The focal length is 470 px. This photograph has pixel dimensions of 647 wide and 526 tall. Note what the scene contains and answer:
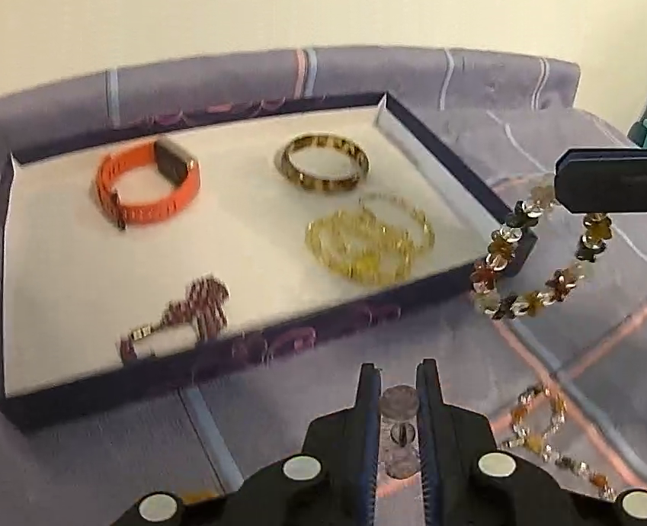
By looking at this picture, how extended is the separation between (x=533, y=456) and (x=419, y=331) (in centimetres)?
8.7

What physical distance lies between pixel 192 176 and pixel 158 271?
0.063 m

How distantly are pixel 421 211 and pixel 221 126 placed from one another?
0.505 feet

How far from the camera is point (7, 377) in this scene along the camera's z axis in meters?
0.170

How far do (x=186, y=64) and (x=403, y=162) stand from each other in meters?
0.196

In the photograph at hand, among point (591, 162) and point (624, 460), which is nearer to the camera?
point (591, 162)

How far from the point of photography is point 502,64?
48.8cm

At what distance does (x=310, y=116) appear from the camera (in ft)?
1.145

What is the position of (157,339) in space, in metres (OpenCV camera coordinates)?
(-0.081, 0.036, 0.214)

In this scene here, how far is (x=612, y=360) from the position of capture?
0.234 metres

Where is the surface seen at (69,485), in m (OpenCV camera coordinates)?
(-0.109, 0.091, 0.159)

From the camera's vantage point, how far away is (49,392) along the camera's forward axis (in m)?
0.160

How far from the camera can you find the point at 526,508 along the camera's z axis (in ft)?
0.205

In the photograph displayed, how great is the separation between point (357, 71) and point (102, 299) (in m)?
0.308

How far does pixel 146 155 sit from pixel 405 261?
183 mm

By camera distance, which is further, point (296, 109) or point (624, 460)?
point (296, 109)

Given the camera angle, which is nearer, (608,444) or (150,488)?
(150,488)

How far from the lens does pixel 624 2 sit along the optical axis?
0.516m

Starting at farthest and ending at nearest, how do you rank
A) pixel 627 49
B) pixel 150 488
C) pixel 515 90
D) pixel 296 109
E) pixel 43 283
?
pixel 627 49 → pixel 515 90 → pixel 296 109 → pixel 43 283 → pixel 150 488

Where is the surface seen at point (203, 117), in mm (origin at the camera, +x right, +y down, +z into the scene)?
(-87, -101, 312)

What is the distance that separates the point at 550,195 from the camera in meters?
0.154

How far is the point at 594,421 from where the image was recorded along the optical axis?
205 mm

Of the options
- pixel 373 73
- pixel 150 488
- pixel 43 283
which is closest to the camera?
pixel 150 488
